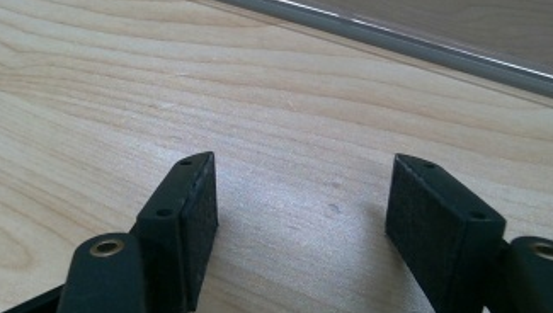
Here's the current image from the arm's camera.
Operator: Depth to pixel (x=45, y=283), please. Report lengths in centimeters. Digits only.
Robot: 9.7
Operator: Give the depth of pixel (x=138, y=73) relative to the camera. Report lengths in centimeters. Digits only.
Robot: 13.7
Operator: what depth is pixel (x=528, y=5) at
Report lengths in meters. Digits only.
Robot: 0.158
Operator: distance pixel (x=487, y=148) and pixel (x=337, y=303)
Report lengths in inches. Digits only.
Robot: 2.8
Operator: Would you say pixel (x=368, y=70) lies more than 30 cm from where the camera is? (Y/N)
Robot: N
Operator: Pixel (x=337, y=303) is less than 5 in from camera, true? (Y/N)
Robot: Y
